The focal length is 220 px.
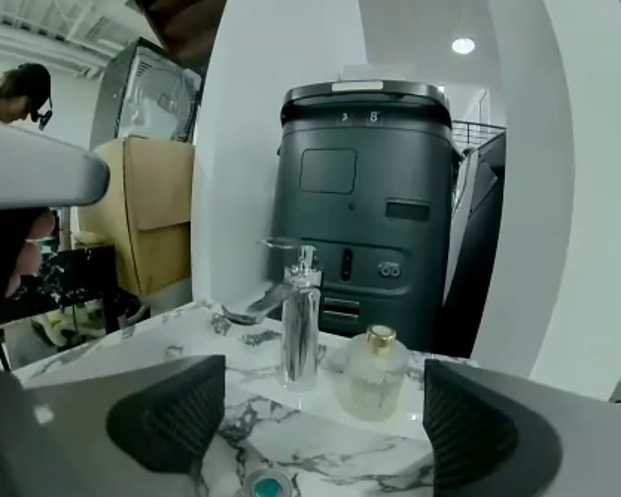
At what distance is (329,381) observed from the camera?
0.26m

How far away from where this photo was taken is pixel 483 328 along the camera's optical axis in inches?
16.32

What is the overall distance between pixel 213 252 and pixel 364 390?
0.63 meters

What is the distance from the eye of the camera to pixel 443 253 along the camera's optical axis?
0.56 m

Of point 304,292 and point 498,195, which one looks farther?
point 498,195

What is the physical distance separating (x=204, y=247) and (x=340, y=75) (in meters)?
1.68

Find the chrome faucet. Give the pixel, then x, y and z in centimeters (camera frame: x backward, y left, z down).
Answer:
[294,319], at (-23.4, 1.8, 7.5)

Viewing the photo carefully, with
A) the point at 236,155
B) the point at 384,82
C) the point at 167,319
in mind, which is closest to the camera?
the point at 167,319

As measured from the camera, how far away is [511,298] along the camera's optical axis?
320 millimetres

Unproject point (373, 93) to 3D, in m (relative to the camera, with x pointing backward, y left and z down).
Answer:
(-0.490, -0.151, -0.390)

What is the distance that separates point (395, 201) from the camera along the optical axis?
0.55m

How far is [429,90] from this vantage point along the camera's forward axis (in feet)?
1.49

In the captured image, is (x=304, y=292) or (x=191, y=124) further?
(x=191, y=124)

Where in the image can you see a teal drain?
(265, 490)

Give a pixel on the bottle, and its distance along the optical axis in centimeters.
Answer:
(374,375), 19.2 centimeters

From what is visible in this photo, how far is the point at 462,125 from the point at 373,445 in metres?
5.76

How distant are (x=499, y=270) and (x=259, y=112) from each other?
91.1cm

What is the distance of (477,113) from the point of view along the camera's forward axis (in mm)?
3843

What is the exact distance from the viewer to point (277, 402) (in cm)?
23.0

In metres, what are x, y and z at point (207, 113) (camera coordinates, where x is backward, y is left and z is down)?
(-0.634, 0.329, -0.428)
